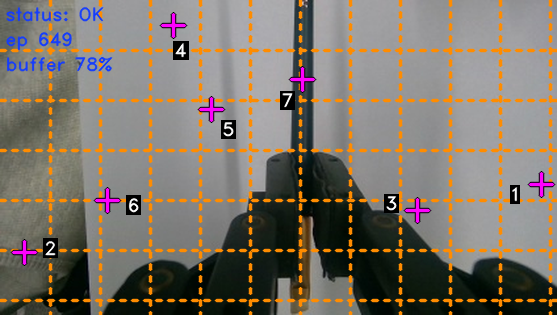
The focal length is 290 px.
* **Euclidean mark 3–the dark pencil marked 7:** 0.139 meters
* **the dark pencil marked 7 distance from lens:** 0.085 meters
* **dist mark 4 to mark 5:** 0.060 meters
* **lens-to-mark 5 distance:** 0.183 meters
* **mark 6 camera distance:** 0.184 meters
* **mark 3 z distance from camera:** 0.182 meters
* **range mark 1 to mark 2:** 0.345 meters
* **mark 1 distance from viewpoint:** 0.181 meters
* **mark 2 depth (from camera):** 0.194 meters
